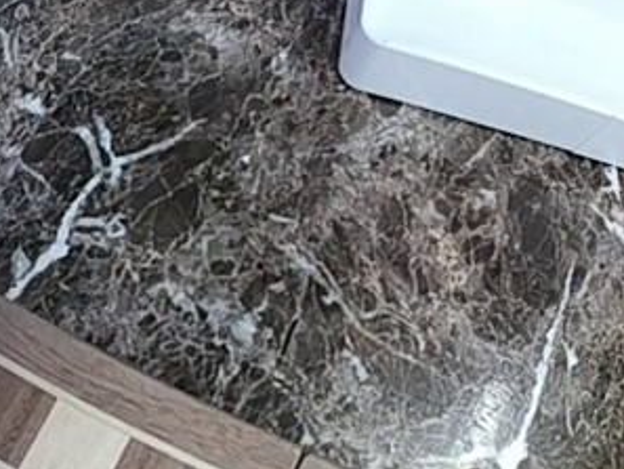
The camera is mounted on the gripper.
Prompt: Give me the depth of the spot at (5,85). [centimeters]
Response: 30.3 cm from the camera.

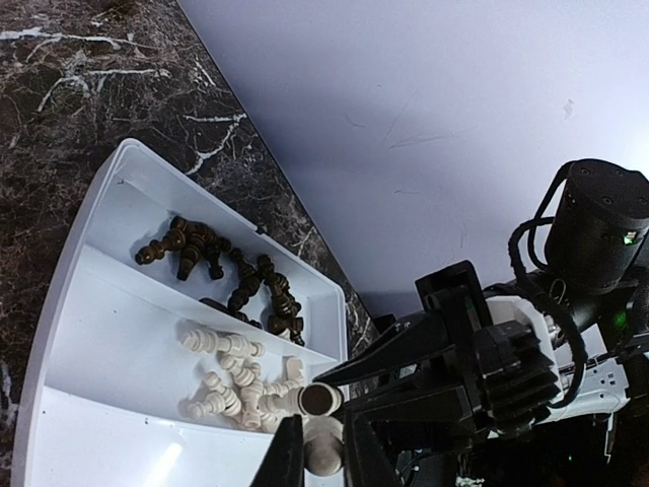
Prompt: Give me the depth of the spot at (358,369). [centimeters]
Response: 17.4 cm from the camera.

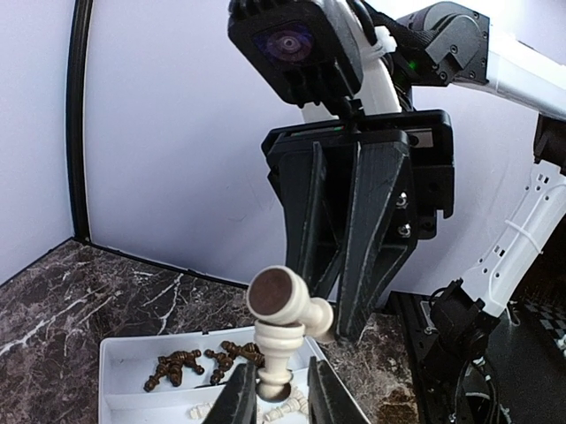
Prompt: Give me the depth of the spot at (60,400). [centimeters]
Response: 25.1 cm from the camera.

